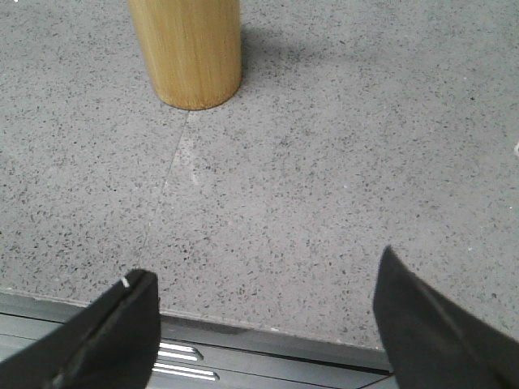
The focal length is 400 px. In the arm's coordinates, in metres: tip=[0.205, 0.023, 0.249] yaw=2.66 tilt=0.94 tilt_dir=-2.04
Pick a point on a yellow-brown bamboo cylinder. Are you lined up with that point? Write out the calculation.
Yellow-brown bamboo cylinder: at (188, 36)
Where the gripper would land if lowered straight down: (272, 373)
Gap right in the image ≈ -0.050 m
Gap up in the image ≈ 0.202 m
Image right, in the arm's axes = (cos(yaw), sin(yaw)) = (cos(2.66), sin(2.66)) = (-0.886, 0.463)
Image up, in the arm's axes = (-sin(yaw), cos(yaw)) = (-0.463, -0.886)
Move = gap right × image right + gap up × image up = -0.050 × (-0.886, 0.463) + 0.202 × (-0.463, -0.886) = (-0.049, -0.202) m
Goal = tip + move = (0.205, 0.023) + (-0.049, -0.202) = (0.156, -0.179) m
Distance to move = √((-0.049)² + (-0.202)²) = 0.208 m
Lined up (within 0.02 m)? 0.208 ≥ 0.02, so no
